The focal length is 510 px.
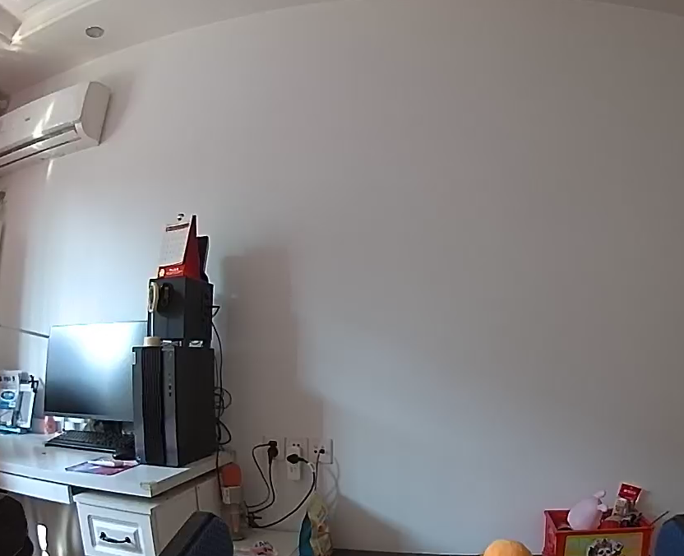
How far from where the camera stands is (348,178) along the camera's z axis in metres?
1.85

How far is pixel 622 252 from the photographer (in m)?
1.58

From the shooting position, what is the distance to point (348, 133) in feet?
6.21

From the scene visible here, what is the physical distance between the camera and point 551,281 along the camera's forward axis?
1.62 meters

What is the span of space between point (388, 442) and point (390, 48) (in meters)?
1.53

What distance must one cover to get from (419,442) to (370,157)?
103.6cm

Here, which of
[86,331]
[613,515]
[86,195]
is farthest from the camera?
[86,195]

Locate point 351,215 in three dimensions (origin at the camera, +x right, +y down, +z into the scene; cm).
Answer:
(3.0, -22.6, 181.9)

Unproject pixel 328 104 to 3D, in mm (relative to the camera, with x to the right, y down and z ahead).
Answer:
(-74, -688, 1939)

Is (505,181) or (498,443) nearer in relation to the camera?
(498,443)

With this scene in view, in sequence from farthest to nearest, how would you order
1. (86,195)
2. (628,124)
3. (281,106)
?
(86,195) > (281,106) > (628,124)

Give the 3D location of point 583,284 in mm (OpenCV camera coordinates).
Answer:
(814, 4, 1592)

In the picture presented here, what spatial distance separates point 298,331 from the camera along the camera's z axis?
5.819ft

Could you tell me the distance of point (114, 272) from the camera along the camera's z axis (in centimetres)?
201.5

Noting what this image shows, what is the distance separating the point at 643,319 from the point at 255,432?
142.9cm

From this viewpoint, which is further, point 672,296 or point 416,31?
point 416,31

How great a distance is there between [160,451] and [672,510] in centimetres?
175.5

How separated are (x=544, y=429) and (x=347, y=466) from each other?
68.4cm

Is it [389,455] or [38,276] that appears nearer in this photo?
[389,455]

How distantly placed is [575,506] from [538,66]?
1643 millimetres

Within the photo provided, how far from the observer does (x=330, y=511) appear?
162.3cm

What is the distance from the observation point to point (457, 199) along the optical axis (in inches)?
68.79

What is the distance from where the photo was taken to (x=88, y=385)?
69.07 inches
